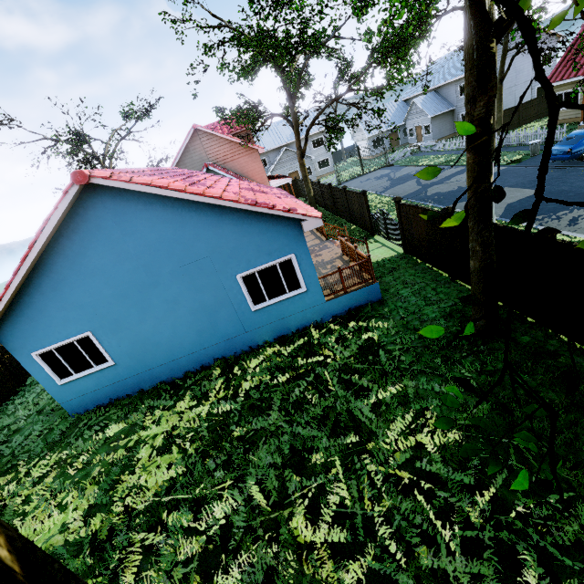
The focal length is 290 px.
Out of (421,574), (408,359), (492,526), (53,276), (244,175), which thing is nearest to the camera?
(421,574)

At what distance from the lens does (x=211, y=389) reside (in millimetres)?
9289

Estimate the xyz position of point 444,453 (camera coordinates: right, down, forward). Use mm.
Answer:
(3032, 3195, 5793)

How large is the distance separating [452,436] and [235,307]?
6.92m

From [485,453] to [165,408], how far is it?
336 inches

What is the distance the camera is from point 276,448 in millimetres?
6918

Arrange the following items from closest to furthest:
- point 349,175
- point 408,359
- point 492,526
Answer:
point 492,526, point 408,359, point 349,175

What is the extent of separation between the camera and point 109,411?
32.8ft

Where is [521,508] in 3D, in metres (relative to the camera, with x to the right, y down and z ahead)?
(3.43, 3.24, 4.37)

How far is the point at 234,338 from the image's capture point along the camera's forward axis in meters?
10.3

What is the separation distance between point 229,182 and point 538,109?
3496 centimetres

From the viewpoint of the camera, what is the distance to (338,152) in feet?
186

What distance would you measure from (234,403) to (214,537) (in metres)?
3.17

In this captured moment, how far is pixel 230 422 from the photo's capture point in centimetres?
782

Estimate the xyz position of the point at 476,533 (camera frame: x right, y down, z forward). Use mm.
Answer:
(2927, 3823, 4625)

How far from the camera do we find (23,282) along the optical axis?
845 cm

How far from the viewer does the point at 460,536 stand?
4.66 meters

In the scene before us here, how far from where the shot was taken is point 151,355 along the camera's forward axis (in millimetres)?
10070

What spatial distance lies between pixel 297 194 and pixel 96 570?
116 ft

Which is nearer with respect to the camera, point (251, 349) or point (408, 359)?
point (408, 359)

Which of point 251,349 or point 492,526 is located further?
point 251,349

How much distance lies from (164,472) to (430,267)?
11.1 meters

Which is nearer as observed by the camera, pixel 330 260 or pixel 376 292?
pixel 376 292
